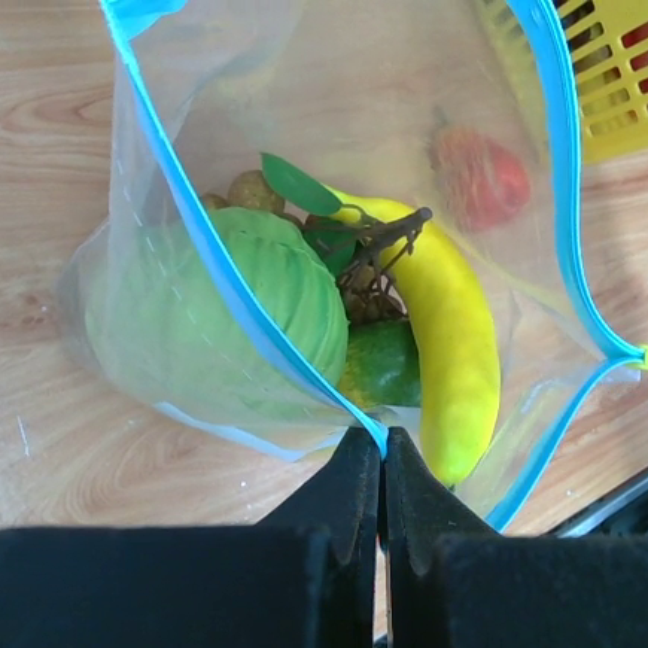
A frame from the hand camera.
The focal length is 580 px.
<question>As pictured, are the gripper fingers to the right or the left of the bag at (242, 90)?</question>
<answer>right</answer>
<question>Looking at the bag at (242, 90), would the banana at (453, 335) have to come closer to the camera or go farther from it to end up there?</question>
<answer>farther</answer>
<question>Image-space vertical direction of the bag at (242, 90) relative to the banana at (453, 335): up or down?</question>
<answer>up</answer>
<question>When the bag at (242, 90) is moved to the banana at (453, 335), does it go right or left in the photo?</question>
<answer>right</answer>
